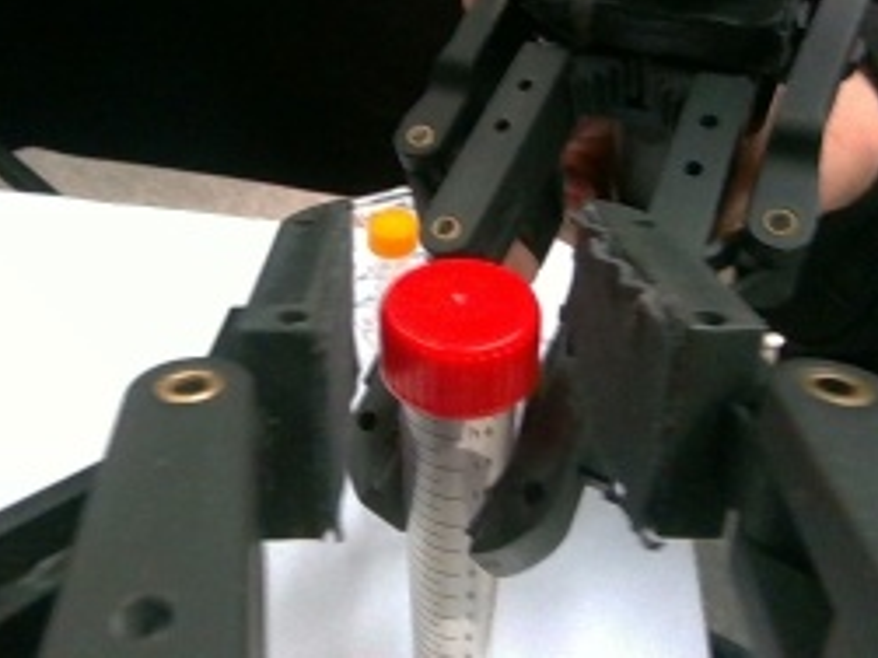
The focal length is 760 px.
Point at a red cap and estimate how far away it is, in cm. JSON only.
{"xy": [459, 309], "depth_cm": 10.1}
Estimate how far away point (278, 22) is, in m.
1.127
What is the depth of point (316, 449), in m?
0.079
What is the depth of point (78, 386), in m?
0.401
